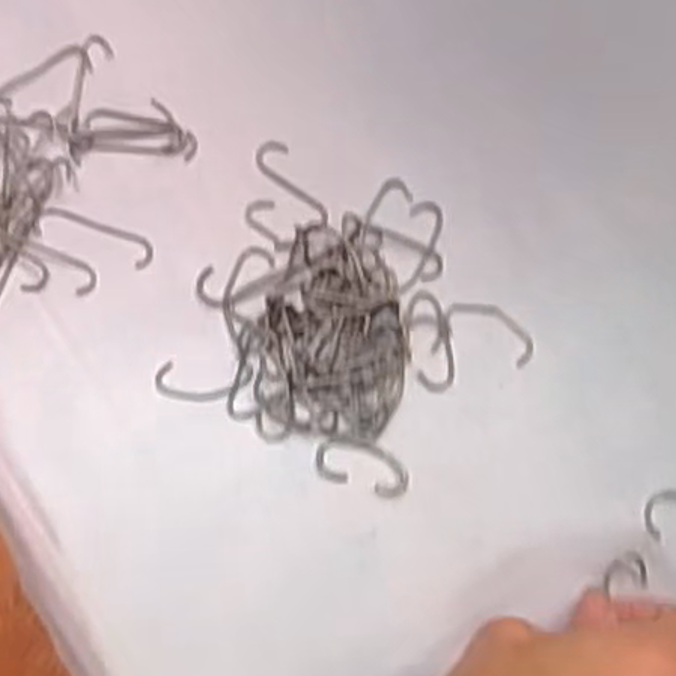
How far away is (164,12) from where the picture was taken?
367 millimetres

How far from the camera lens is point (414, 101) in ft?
1.205

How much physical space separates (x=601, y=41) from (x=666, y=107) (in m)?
0.034

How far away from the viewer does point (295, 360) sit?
35.4 centimetres

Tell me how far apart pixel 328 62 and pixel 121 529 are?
0.178 meters

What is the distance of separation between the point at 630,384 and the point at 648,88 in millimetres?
108

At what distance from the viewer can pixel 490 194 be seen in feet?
1.198

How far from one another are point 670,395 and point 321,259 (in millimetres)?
128

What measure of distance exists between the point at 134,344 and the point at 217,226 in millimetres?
50

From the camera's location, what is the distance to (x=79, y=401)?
353 mm

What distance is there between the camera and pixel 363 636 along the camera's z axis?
1.141ft

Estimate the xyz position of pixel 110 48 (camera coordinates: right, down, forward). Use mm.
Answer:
(-82, -105, 365)

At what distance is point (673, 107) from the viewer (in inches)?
14.56

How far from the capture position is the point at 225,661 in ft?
1.133

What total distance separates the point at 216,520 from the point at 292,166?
0.125m

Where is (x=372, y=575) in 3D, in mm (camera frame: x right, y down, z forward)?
(11, 78, 350)

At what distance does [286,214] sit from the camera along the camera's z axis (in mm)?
360

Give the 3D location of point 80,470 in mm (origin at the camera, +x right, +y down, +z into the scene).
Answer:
(-87, 44, 349)
